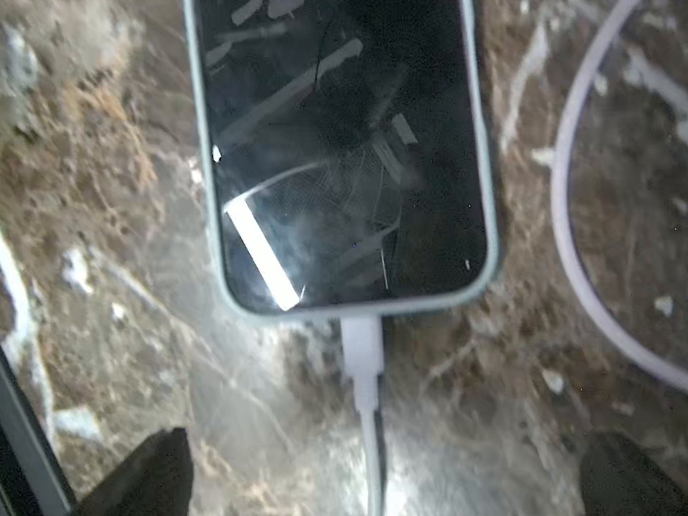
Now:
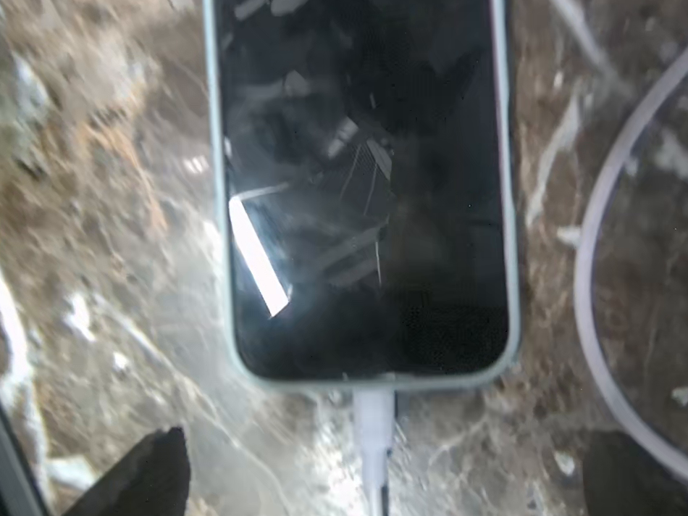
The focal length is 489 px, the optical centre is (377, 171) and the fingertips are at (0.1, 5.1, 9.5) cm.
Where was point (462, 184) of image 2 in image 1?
[435, 114]
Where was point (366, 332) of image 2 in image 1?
[351, 262]
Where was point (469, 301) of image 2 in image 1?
[449, 228]
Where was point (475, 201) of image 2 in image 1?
[449, 130]
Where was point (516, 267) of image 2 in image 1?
[489, 185]
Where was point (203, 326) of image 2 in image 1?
[196, 271]
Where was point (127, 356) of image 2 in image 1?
[125, 305]
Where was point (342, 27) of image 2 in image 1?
out of view
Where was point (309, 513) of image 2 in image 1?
[306, 446]
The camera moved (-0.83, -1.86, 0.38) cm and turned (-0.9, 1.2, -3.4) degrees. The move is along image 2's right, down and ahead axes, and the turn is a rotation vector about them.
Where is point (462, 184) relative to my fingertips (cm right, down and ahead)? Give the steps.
In image 1: (435, 114)
Lens distortion: small
Without the rotation = (435, 114) rotated by (0.9, -1.2, 3.4) degrees = (428, 110)
Disparity in y = 110 - 184 = -74 px
Pixels from centre = 110 - 171 = -61 px
Depth = (focal length * move down - pixels from centre * move ahead) / disparity = (489 * (-1.86) - (-61) * 0.38) / (-74) = (-909.54 - (-23.18)) / (-74) = -886.36 / (-74) = 12.0 cm
Right of the camera = (x - centre x) * depth / focal length = (462 - 377) * 12.0 / 489 = 2.1 cm
Down from the camera = (y - centre y) * depth / focal length = (184 - 171) * 12.0 / 489 = 0.3 cm
Offset = (right, down, depth) - fingertips = (2.1, 0.3, 12.0) - (0.1, 5.1, 9.5) = (2.0, -4.8, 2.5) cm
Would the fingertips close on that exact spot? no
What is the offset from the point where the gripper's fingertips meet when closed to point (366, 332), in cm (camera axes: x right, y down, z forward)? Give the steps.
In image 1: (351, 262)
Lens distortion: small
Without the rotation = (351, 262) rotated by (0.9, -1.2, 3.4) degrees = (336, 252)
Disparity in y = 252 - 332 = -80 px
Pixels from centre = 252 - 171 = 81 px
Depth = (focal length * move down - pixels from centre * move ahead) / disparity = (489 * (-1.86) - 81 * 0.38) / (-80) = (-909.54 - 30.78) / (-80) = -940.32 / (-80) = 11.8 cm
Right of the camera ~ -0.3 cm
Down from the camera ~ 3.6 cm
Offset = (right, down, depth) - fingertips = (-0.3, 3.6, 11.8) - (0.1, 5.1, 9.5) = (-0.4, -1.5, 2.3) cm
Would the fingertips close on that exact spot? no
